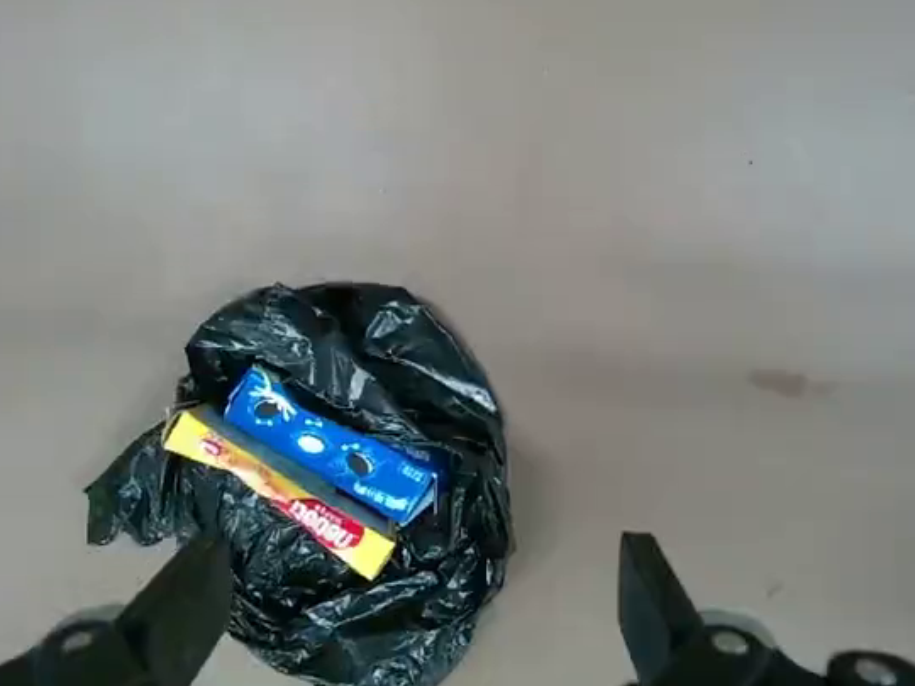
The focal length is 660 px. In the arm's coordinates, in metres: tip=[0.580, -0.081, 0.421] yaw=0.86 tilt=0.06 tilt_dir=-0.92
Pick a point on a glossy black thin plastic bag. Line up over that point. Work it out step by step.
Glossy black thin plastic bag: at (412, 405)
Where the gripper would land: (468, 299)
Error right in the image ≈ -0.043 m
Error up in the image ≈ -0.076 m
Image right, in the arm's axes = (cos(yaw), sin(yaw)) = (cos(0.86), sin(0.86)) = (0.652, 0.758)
Image up, in the arm's axes = (-sin(yaw), cos(yaw)) = (-0.758, 0.652)
Move = error right * image right + error up * image up = -0.043 * (0.652, 0.758) + (-0.076) * (-0.758, 0.652) = (0.030, -0.082) m
Target = tip + move = (0.580, -0.081) + (0.030, -0.082) = (0.610, -0.163) m
Length of the move = sqrt(0.030^2 + (-0.082)^2) = 0.087 m
Already lined up (within 0.02 m)? 0.087 >= 0.02, so no
